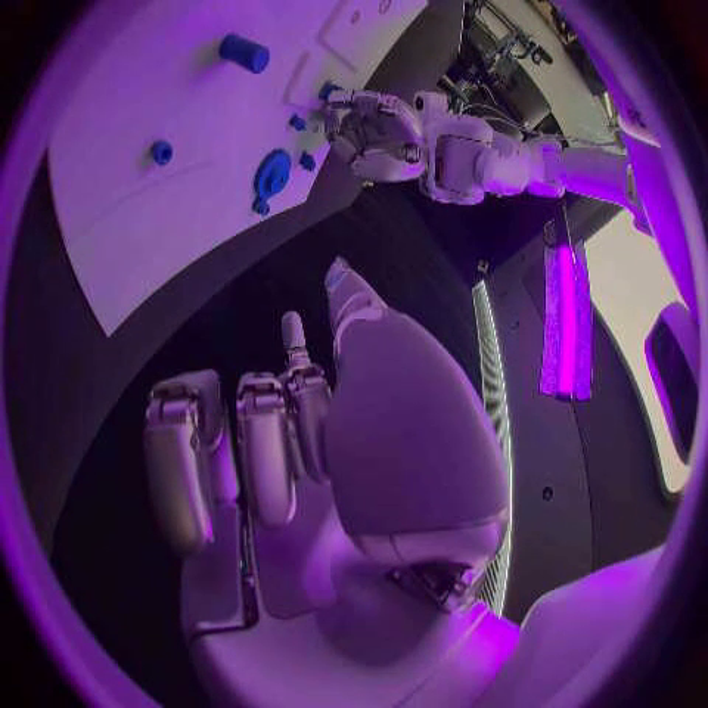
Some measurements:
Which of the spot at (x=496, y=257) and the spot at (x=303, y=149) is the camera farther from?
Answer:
the spot at (x=496, y=257)
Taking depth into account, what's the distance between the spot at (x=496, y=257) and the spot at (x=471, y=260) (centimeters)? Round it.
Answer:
~39 centimetres
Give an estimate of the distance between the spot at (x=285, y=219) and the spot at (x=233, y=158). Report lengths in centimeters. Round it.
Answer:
~23 centimetres
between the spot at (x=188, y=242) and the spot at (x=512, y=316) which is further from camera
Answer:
the spot at (x=512, y=316)
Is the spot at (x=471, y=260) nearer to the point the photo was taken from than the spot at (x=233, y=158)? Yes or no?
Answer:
no
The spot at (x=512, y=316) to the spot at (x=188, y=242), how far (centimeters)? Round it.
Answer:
~245 centimetres
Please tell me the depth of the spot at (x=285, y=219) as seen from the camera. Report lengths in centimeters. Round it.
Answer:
~37 centimetres
